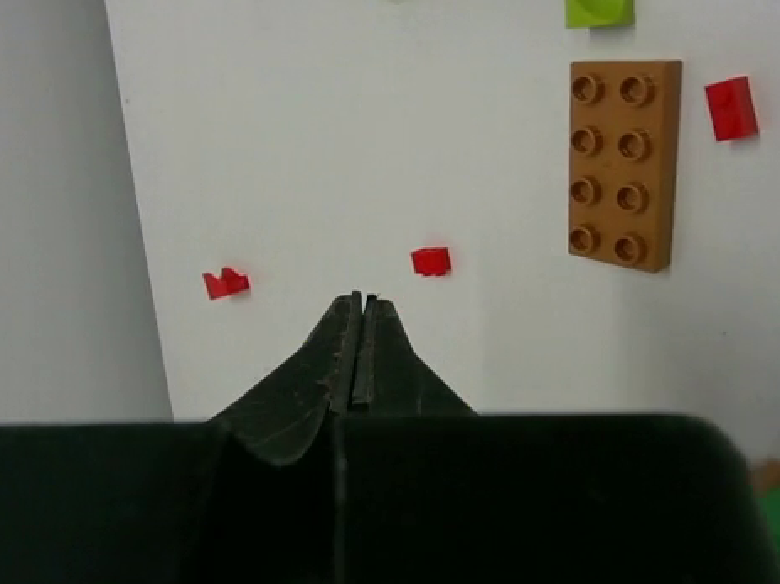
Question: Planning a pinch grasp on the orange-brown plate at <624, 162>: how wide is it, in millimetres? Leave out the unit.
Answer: 32

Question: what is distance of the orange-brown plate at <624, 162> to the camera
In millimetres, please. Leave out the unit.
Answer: 198

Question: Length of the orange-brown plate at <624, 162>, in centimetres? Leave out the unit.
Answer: 6.2

